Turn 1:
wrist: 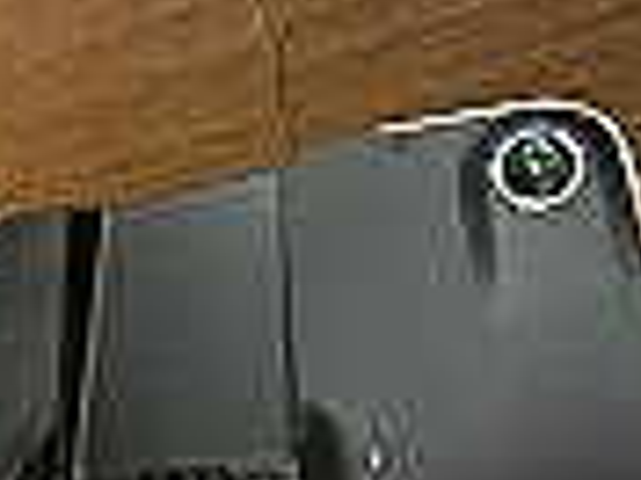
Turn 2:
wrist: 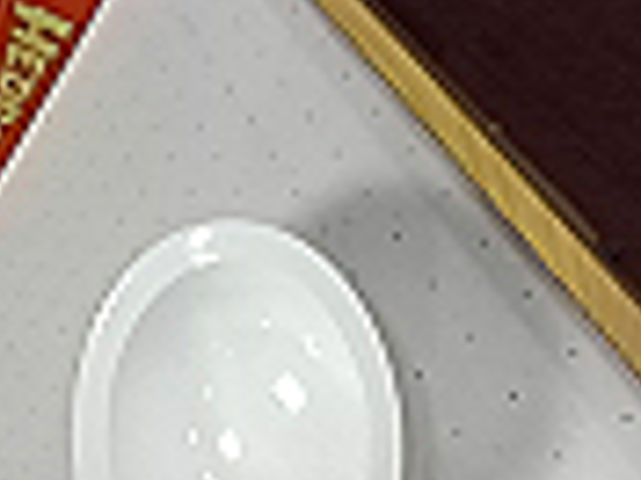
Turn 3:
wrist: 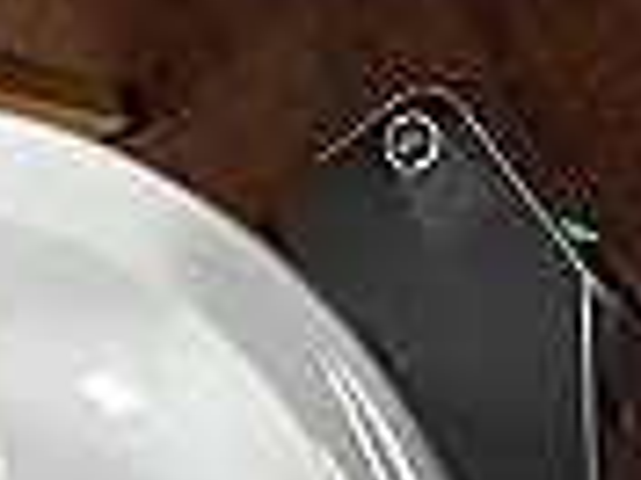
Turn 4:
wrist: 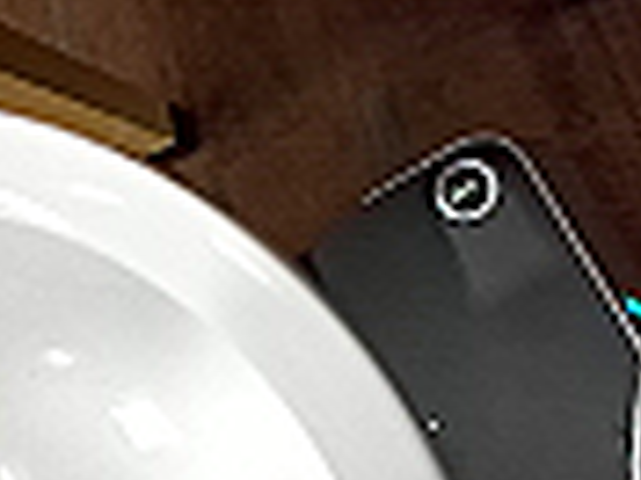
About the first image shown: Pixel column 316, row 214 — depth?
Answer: 0.470 m
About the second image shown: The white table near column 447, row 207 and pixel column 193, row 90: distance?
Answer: 0.157 m
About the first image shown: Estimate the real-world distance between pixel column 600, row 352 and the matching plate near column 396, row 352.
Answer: 0.119 m
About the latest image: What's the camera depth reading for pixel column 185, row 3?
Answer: 1.204 m
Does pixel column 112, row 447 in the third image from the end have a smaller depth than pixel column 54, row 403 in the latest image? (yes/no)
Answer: no
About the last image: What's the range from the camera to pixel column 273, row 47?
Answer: 1.088 m
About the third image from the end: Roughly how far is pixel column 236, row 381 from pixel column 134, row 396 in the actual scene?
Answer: 0.043 m
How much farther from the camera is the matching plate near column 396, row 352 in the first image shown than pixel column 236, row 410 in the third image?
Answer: 0.268 m
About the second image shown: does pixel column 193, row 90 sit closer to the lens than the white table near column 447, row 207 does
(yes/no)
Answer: no
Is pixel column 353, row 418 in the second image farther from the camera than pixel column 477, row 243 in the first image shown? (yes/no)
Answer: no
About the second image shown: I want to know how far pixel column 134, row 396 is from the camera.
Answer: 0.265 m
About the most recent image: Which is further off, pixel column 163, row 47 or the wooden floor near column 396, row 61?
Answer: pixel column 163, row 47
